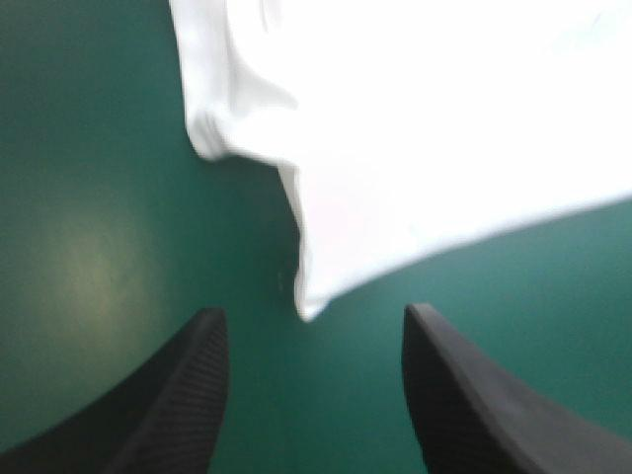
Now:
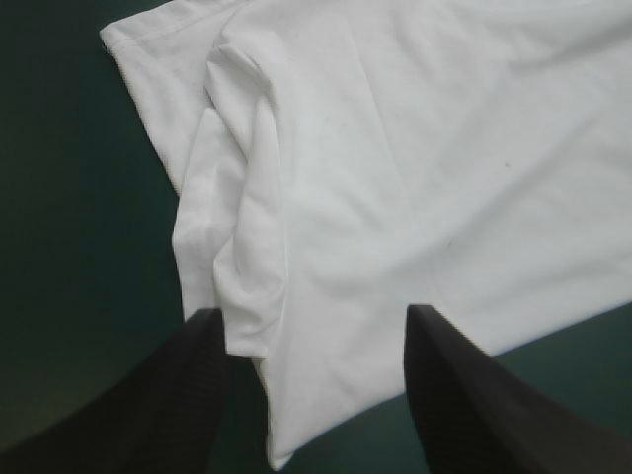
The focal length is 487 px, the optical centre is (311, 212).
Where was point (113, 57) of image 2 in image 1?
out of view
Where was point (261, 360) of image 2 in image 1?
[294, 171]
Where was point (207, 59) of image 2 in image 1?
out of view
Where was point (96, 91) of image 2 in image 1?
out of view
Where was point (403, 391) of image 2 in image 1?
[482, 232]
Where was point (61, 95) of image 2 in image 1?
out of view
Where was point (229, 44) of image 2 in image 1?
out of view
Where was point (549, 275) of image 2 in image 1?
out of view
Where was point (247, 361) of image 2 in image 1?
[273, 173]
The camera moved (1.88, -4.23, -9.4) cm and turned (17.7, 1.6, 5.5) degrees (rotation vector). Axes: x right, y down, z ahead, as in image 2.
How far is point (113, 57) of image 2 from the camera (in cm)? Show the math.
Same point in image 1: out of view, so can't triangulate
Depth by eye ~ 35.5 cm
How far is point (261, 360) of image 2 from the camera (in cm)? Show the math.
Same point in image 1: (294, 171)
Lens distortion: small
With the camera's turn undone = (294, 171) rotated by (-17.7, -1.6, -5.5) degrees = (283, 326)
Shift in y = 326 - 360 = -34 px
Pixels from centre = 326 - 212 = 114 px
Depth = (focal length * move down - pixels from centre * move ahead) / shift = (487 * (-4.23) - 114 * (-9.4)) / (-34) = (-2060.01 - (-1071.6)) / (-34) = -988.41 / (-34) = 29.1 cm
